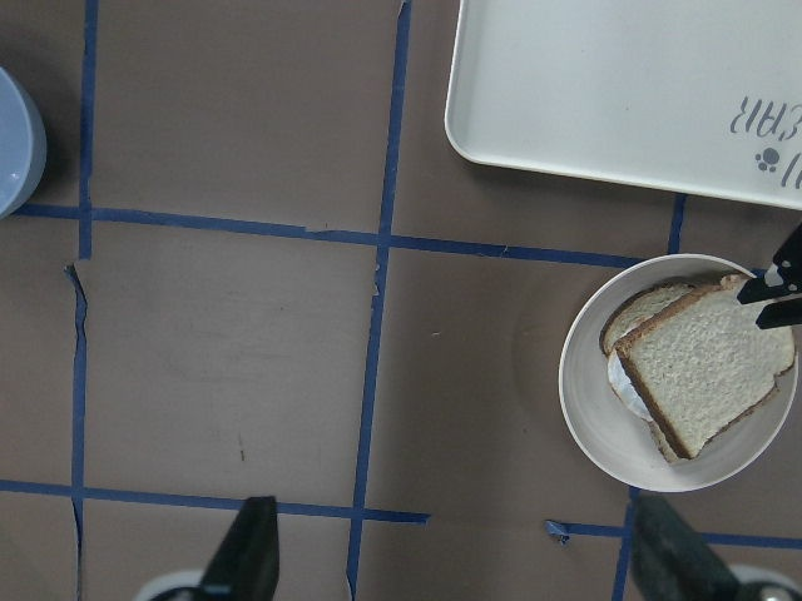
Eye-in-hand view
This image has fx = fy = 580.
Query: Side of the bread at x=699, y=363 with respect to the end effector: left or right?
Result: right
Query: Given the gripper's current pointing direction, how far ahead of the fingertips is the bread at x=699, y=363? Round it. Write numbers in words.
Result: thirty centimetres
